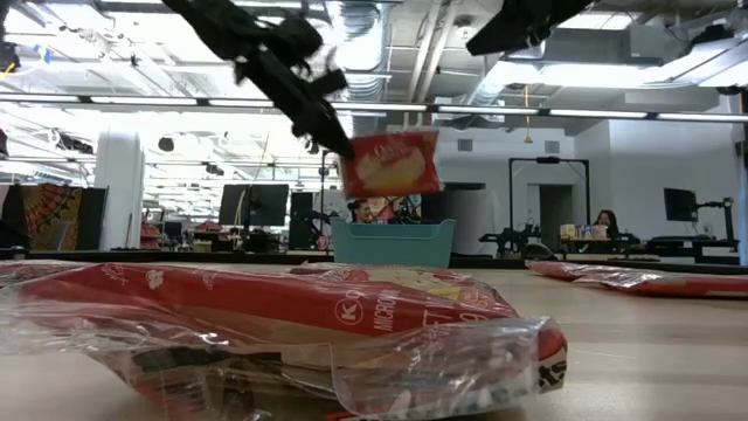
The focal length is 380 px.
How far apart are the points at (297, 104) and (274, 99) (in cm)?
3.9
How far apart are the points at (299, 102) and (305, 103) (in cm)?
0.9
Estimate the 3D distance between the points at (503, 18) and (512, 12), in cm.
1.2
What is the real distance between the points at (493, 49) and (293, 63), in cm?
30.5
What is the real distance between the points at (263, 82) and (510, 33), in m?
0.347
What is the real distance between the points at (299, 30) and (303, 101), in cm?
11.9
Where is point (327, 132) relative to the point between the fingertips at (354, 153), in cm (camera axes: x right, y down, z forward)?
-4.1, -3.0, -2.6
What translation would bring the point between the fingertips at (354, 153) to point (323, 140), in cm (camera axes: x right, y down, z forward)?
-4.8, -1.6, -2.9
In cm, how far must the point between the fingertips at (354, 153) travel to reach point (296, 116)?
11.1
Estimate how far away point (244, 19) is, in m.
0.534
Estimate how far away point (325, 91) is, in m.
0.579
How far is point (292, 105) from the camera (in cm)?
57.9
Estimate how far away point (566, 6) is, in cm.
44.4
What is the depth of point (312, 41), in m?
0.611
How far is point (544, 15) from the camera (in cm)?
39.5
